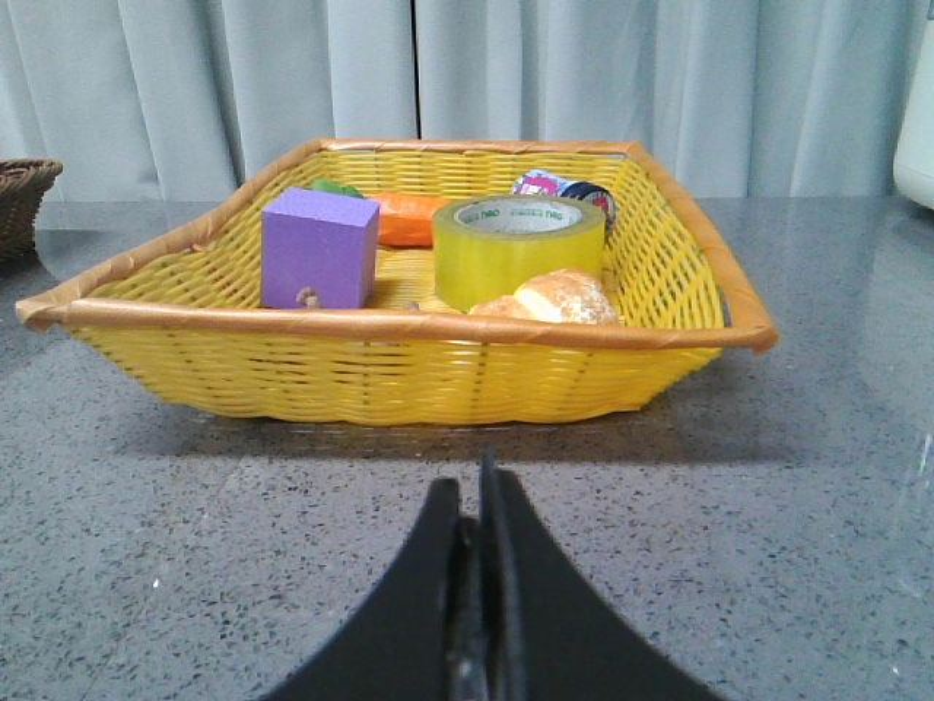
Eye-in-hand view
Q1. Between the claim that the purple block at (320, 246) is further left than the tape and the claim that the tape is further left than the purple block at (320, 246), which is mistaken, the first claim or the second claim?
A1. the second claim

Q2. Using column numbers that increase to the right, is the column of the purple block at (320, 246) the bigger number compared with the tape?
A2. no

